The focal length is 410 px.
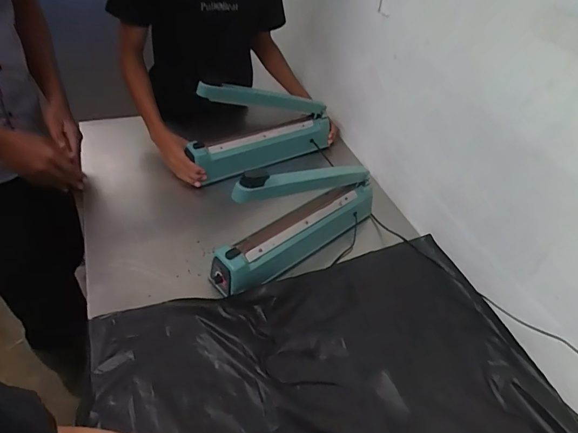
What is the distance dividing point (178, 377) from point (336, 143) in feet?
2.509

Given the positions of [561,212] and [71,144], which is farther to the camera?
[71,144]

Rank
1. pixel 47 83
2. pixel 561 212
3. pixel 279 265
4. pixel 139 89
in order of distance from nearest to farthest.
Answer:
pixel 561 212
pixel 279 265
pixel 47 83
pixel 139 89

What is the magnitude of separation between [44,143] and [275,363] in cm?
61.7

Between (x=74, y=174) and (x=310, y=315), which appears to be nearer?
(x=310, y=315)

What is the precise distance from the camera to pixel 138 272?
2.541 ft

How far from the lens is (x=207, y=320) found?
706mm

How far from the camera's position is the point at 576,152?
60.2 cm

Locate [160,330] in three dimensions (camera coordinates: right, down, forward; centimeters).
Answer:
(-21.7, 19.3, 68.9)

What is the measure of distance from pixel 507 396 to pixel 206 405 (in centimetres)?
48.1

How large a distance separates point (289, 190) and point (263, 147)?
1.192 ft

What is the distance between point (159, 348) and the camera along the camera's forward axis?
676 millimetres

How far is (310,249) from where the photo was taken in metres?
0.839

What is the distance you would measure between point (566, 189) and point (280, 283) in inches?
19.11

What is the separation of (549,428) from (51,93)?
1.217 meters

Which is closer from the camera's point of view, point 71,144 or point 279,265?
point 279,265

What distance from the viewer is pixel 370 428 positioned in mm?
593

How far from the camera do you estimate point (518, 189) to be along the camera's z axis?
0.714 meters

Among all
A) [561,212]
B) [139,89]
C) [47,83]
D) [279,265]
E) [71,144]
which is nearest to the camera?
[561,212]

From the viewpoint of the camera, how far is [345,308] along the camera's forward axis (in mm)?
765

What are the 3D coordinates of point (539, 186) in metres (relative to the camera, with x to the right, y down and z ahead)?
(0.411, -0.049, 0.671)

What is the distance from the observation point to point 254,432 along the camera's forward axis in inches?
23.21

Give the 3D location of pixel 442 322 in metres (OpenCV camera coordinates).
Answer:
(0.278, 0.192, 0.741)
